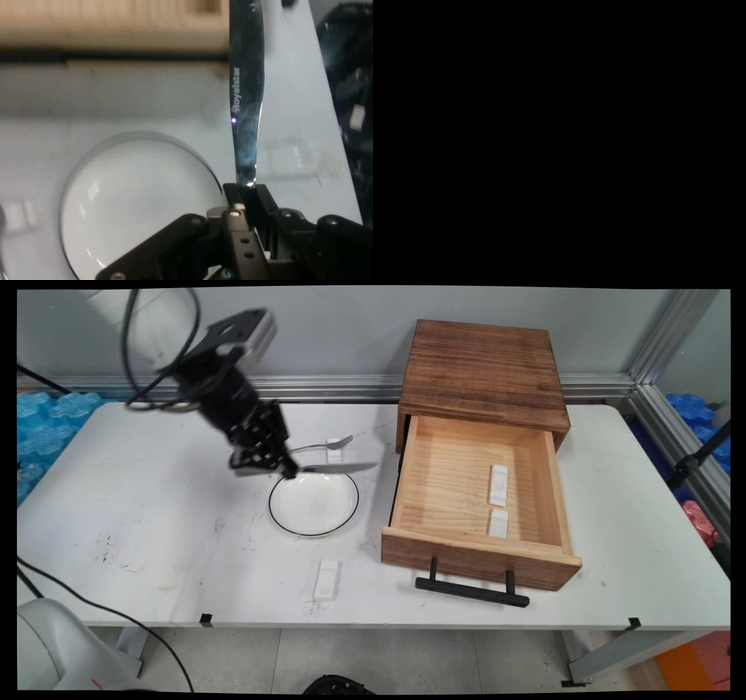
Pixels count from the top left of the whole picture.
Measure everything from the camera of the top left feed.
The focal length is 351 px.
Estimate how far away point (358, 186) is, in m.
0.732
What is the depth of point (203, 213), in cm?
39.7
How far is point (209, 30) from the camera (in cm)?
33.1
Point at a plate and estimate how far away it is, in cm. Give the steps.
Position in the image: (139, 205)
Opposite edges: (59, 232), (197, 154)
Span in the image = √((197 − 59)² + (232 − 154)²) = 159 px
Actual span ≈ 17.4 cm
Depth = focal length × actual span / span in the image = 351 × 17.4 / 159 = 38.4 cm
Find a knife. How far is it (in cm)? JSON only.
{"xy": [244, 111], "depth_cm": 16.5}
